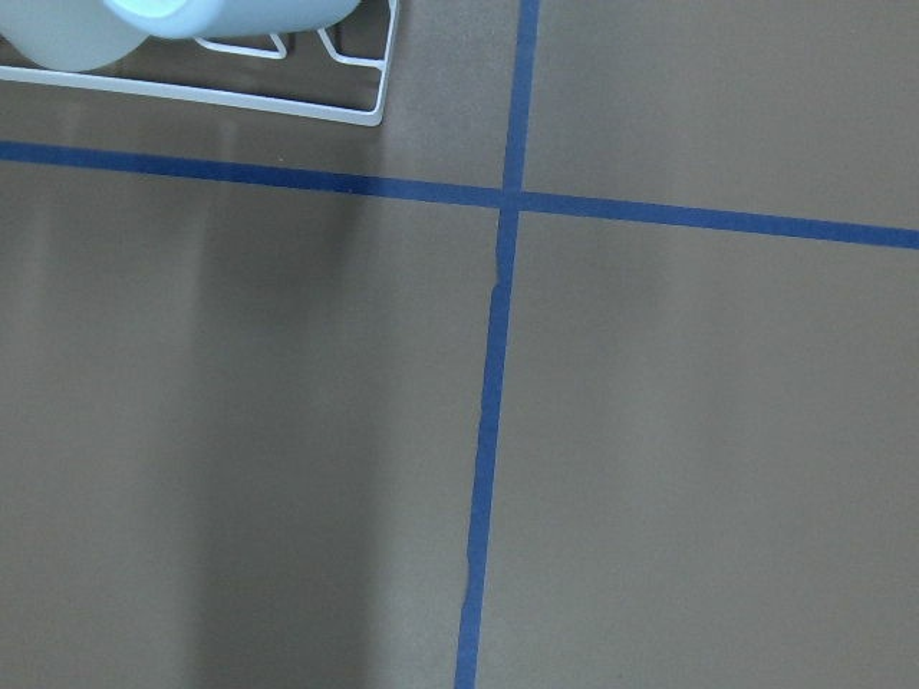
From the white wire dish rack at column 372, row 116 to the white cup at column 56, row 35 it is 138 mm.
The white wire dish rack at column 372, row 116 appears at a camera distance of 331 mm.
